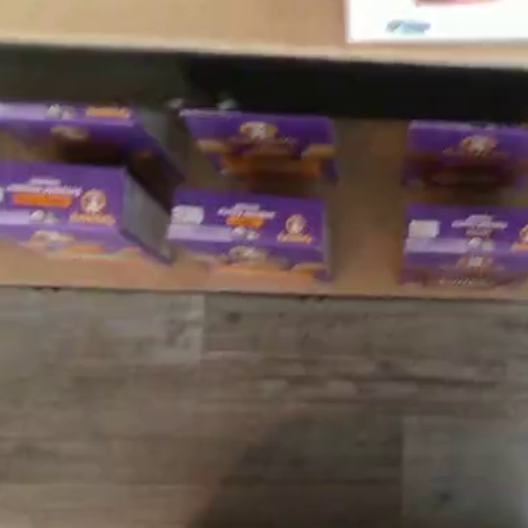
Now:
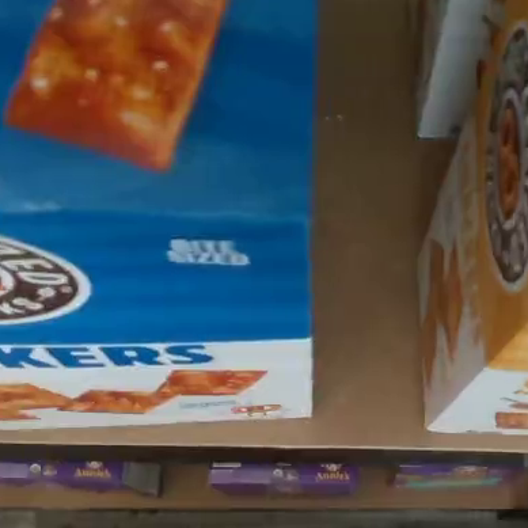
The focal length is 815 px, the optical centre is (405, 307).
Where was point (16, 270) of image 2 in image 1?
out of view
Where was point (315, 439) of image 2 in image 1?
out of view
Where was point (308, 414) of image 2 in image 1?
out of view
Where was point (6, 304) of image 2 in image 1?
out of view
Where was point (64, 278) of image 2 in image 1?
out of view
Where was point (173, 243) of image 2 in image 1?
out of view
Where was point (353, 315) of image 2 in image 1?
out of view
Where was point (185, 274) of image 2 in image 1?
out of view
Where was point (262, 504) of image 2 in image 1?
[427, 292]
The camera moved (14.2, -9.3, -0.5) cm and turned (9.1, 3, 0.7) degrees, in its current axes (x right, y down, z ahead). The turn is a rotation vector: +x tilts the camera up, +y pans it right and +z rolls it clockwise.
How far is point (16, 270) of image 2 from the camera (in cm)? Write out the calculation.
Match in image 1: out of view, so can't triangulate
Estimated depth ≈ 14.9 cm
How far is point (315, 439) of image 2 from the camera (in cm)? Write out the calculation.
Match in image 1: out of view, so can't triangulate
Estimated depth ≈ 32.4 cm
